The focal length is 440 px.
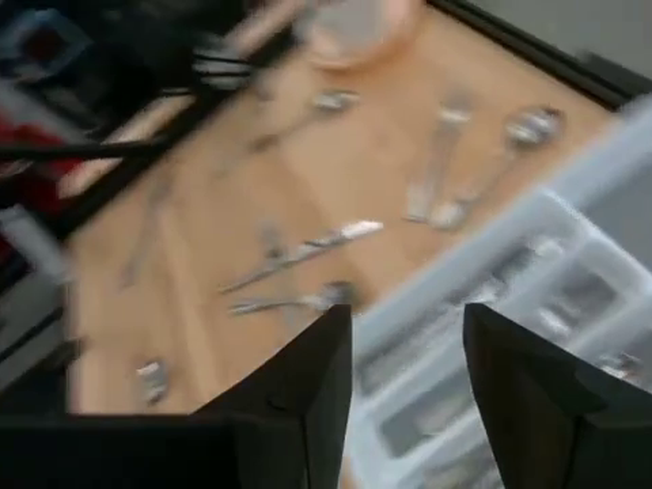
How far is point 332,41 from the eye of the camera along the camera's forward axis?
0.653 meters

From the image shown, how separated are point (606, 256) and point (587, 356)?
78 millimetres

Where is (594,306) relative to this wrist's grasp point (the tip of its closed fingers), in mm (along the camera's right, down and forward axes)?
(194, 30, 224)

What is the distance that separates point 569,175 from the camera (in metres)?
0.360

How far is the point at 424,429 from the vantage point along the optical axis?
1.183 ft

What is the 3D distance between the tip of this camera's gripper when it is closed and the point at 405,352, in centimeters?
30.6

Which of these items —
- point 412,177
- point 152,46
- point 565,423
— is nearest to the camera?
point 565,423

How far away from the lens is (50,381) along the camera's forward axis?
64.9 cm

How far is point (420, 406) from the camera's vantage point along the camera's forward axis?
37.1cm

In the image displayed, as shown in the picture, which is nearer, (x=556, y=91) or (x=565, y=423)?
(x=565, y=423)

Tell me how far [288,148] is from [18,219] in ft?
1.563

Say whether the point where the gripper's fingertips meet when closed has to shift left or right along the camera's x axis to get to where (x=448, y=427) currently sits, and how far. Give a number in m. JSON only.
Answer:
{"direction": "right", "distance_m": 0.081}

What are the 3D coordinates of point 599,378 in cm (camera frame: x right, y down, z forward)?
(4.4, 2.2, 6.7)

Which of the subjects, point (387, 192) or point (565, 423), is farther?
point (387, 192)

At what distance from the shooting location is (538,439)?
0.067 meters

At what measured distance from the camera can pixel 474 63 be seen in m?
0.553

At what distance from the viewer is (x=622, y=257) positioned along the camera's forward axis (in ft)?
1.041

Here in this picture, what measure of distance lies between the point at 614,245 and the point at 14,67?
286.8 centimetres

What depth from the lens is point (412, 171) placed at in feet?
1.689

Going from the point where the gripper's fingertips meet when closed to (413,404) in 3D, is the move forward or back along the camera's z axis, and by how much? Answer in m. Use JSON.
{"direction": "forward", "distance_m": 0.267}

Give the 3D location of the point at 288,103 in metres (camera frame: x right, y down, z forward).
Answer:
(-0.058, -0.225, 0.712)

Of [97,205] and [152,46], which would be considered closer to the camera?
[152,46]

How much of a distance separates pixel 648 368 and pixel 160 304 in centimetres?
55.7

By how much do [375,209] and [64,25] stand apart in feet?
8.546

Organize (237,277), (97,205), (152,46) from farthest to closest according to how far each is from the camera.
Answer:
1. (97,205)
2. (152,46)
3. (237,277)

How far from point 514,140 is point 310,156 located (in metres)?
0.274

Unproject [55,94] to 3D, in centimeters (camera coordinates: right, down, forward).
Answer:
(-146.7, -81.7, 250.7)
